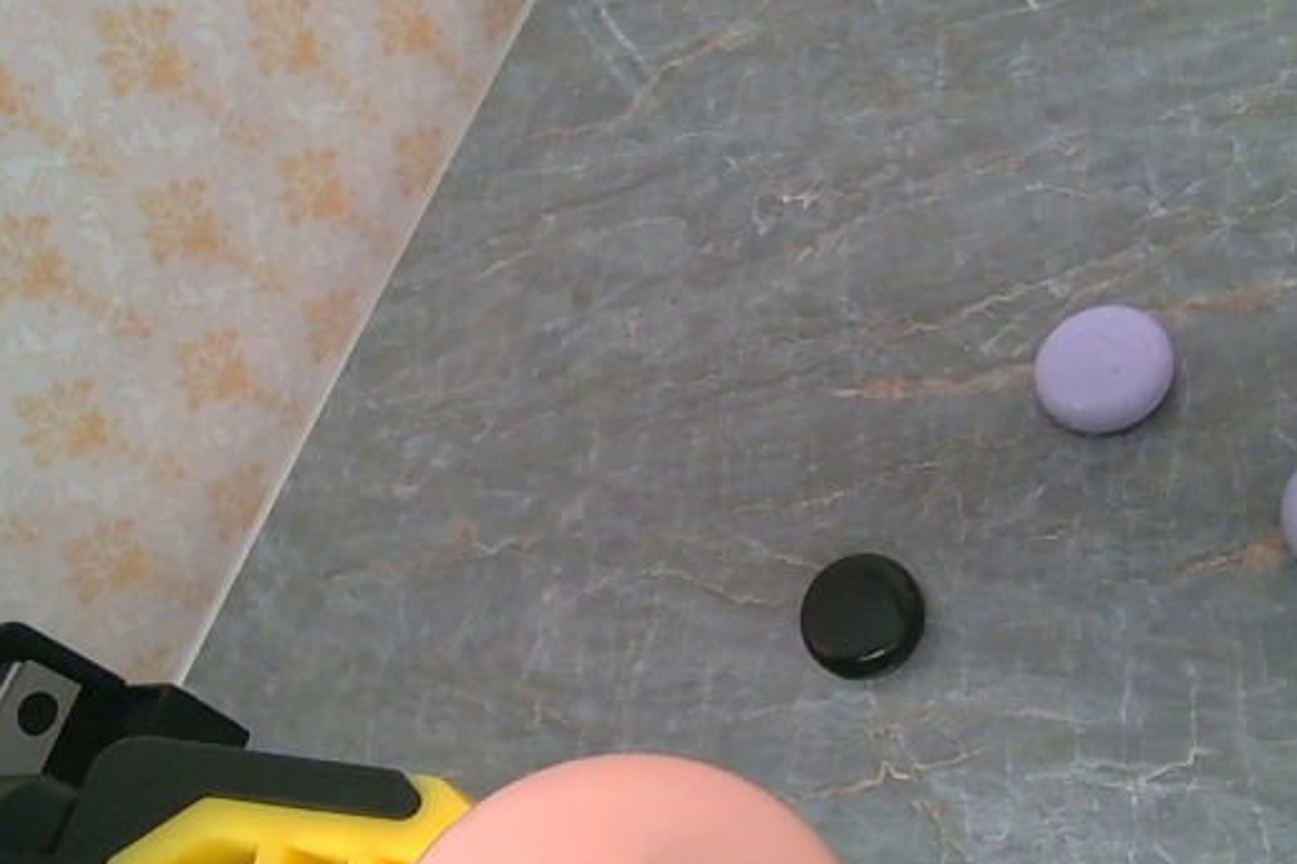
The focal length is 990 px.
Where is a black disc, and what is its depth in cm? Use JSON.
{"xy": [865, 598], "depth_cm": 37.5}
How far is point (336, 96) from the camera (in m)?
0.68
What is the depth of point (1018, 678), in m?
0.35
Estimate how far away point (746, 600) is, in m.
0.42
